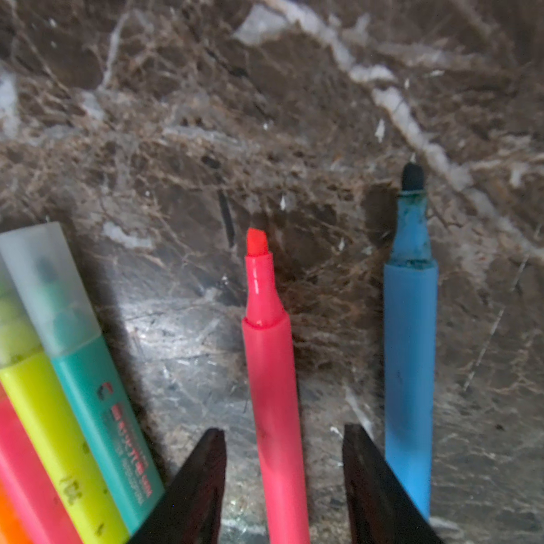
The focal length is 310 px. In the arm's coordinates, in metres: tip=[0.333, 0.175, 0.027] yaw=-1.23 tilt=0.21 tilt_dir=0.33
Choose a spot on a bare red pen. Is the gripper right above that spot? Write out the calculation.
Bare red pen: pixel (271, 376)
Spot straight below the gripper: (284, 441)
Error right in the image ≈ -0.004 m
Error up in the image ≈ 0.022 m
Image right, in the arm's axes = (cos(yaw), sin(yaw)) = (cos(-1.23), sin(-1.23)) = (0.334, -0.942)
Image up, in the arm's axes = (-sin(yaw), cos(yaw)) = (0.942, 0.334)
Move = error right × image right + error up × image up = -0.004 × (0.334, -0.942) + 0.022 × (0.942, 0.334) = (0.019, 0.011) m
Target = tip + move = (0.333, 0.175) + (0.019, 0.011) = (0.352, 0.186) m
Distance to move = √(0.019² + 0.011²) = 0.022 m
Lined up (within 0.02 m)? 0.022 ≥ 0.02, so no
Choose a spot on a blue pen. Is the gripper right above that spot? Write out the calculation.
Blue pen: pixel (410, 353)
Spot straight below the gripper: (284, 441)
Error right in the image ≈ 0.038 m
Error up in the image ≈ 0.027 m
Image right, in the arm's axes = (cos(yaw), sin(yaw)) = (cos(-1.23), sin(-1.23)) = (0.334, -0.942)
Image up, in the arm's axes = (-sin(yaw), cos(yaw)) = (0.942, 0.334)
Move = error right × image right + error up × image up = 0.038 × (0.334, -0.942) + 0.027 × (0.942, 0.334) = (0.038, -0.027) m
Target = tip + move = (0.333, 0.175) + (0.038, -0.027) = (0.371, 0.148) m
Distance to move = √(0.038² + (-0.027)²) = 0.047 m
Lined up (within 0.02 m)? 0.047 ≥ 0.02, so no
